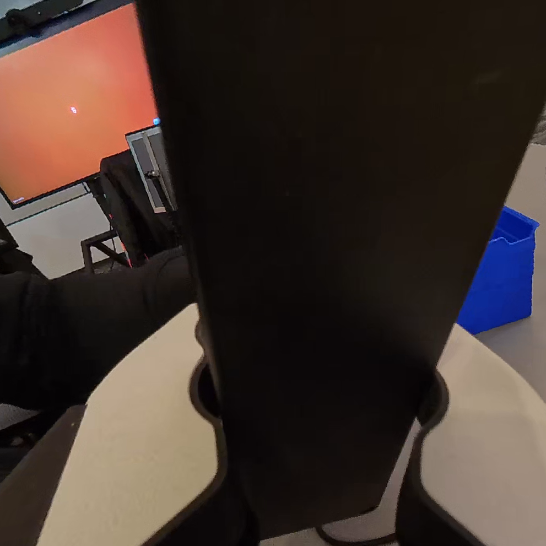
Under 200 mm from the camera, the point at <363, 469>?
Yes
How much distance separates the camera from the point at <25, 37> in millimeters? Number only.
3572
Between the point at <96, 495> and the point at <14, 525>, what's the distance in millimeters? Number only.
11
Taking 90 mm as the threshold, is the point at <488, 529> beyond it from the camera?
No
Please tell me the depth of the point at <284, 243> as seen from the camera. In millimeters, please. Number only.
67
